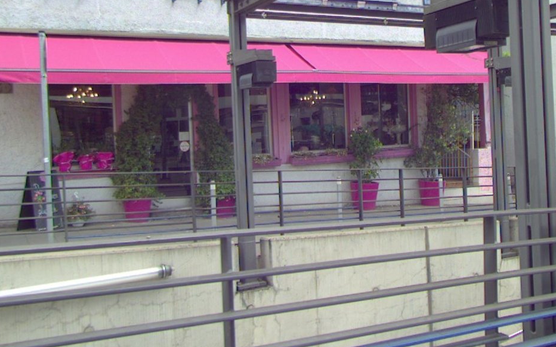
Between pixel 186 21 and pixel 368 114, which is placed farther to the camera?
pixel 368 114

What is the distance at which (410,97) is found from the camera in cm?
1454

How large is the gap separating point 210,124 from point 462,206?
676 centimetres

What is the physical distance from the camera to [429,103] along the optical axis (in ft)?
45.6

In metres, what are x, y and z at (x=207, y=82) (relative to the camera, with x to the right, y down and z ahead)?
(-1.44, -1.82, 12.12)

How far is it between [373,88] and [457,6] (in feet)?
47.8

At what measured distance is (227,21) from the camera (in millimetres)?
4778

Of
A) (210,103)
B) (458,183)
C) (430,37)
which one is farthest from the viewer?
(210,103)

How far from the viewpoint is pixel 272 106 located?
12.8 m

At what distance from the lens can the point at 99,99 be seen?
48.8ft

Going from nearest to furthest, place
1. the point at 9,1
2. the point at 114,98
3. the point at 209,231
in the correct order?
1. the point at 209,231
2. the point at 9,1
3. the point at 114,98

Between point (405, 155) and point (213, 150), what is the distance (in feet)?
16.7

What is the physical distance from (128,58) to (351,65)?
4.52 metres

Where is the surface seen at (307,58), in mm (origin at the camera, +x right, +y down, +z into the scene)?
(609, -2271, 11883)

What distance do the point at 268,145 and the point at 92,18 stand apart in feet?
14.4

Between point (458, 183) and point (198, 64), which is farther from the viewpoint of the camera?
point (198, 64)

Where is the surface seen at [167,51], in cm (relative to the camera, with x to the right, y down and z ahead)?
(-207, -220, 1100)

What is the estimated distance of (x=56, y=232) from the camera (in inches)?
382

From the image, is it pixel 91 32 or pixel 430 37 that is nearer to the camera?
pixel 430 37

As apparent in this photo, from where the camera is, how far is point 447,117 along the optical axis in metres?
14.3

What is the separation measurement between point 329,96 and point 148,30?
7407 millimetres

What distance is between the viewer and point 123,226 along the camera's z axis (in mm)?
10215

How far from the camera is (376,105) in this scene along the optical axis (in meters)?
16.5
